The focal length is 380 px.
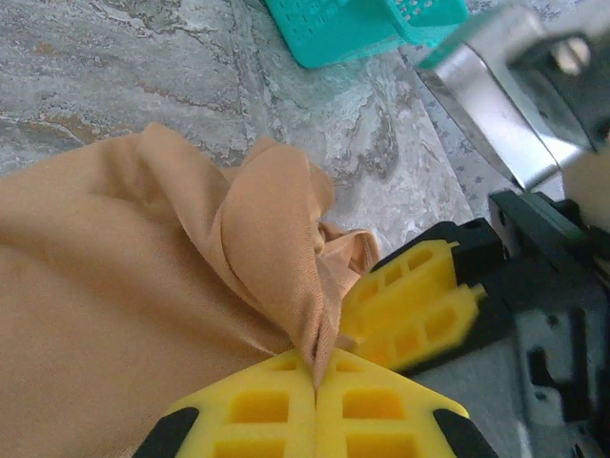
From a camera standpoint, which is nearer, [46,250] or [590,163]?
[590,163]

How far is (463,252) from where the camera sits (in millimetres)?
118

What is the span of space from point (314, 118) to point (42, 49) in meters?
0.202

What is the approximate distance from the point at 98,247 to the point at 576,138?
0.148 m

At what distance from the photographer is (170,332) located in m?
0.140

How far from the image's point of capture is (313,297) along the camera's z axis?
8.0 centimetres

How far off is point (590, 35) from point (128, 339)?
158mm

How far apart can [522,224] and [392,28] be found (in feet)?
0.669

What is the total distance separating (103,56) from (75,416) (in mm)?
177

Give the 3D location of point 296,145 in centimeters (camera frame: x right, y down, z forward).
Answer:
(-1.0, -6.8, 30.3)

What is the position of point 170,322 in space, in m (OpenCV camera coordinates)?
(-0.052, 0.034, 0.139)

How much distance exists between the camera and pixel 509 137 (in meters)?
0.089

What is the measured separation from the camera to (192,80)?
9.49 inches

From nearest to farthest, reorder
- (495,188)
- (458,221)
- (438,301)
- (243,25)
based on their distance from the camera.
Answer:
1. (438,301)
2. (243,25)
3. (458,221)
4. (495,188)

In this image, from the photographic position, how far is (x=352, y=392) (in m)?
0.070

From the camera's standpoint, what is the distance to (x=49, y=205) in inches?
5.41

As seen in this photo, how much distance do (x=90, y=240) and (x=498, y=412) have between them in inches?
5.61

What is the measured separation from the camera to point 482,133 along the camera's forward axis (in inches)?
3.56

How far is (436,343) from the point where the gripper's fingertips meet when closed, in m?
0.033

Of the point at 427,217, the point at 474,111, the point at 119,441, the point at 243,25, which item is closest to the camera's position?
the point at 474,111

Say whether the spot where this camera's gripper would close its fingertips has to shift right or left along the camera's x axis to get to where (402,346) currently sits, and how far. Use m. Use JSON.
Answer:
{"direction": "right", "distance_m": 0.025}

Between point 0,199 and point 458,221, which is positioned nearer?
point 0,199

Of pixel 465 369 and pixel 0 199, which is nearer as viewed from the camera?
pixel 465 369

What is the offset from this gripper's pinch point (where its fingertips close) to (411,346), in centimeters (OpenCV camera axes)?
(2.7, -0.3, 1.0)

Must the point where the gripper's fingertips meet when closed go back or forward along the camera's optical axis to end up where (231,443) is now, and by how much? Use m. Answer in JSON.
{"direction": "back", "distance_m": 0.034}

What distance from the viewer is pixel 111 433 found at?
5.15 inches

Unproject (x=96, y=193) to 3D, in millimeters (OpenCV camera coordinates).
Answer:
(-86, -15, 149)
